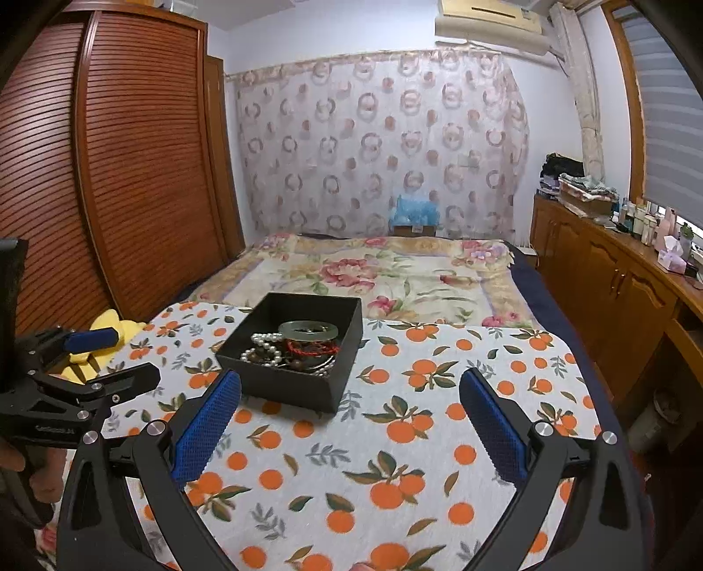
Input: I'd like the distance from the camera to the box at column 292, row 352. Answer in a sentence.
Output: I'd estimate 282 mm.
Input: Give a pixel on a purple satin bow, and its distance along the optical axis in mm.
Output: I can't answer that: there isn't a purple satin bow in the photo.
